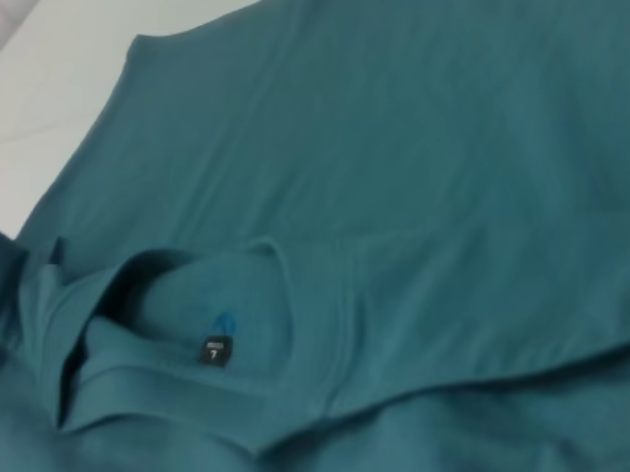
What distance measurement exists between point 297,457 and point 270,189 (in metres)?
0.171

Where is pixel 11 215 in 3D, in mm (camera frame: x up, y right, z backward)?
(15, -218, -660)

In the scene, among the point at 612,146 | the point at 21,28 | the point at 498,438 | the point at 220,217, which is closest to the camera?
the point at 498,438

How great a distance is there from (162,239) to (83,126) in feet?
0.762

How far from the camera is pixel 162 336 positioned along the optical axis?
0.415 m

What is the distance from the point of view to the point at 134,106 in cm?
63.8

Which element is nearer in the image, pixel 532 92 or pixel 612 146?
pixel 612 146

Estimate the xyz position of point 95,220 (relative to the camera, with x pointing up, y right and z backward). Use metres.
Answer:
(0.010, -0.133, -0.554)

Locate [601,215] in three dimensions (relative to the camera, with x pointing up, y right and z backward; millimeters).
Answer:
(7, 97, -303)

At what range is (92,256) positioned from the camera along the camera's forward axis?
20.64 inches

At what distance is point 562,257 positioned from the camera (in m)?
0.299

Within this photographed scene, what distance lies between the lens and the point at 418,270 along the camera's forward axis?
33.3 cm

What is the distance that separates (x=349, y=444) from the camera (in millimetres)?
304

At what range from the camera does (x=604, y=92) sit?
349mm

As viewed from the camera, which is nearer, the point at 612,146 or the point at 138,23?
the point at 612,146

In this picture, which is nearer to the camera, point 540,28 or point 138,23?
point 540,28

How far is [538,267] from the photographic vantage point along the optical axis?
303 mm

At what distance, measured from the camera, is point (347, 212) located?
40.1 cm

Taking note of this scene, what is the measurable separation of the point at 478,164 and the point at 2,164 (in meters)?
0.497

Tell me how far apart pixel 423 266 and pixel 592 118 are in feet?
0.291

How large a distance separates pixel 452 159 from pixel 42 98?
1.684ft

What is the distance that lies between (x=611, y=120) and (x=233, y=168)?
220mm

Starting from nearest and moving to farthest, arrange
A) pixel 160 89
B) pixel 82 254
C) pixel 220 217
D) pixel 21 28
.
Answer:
pixel 220 217 < pixel 82 254 < pixel 160 89 < pixel 21 28
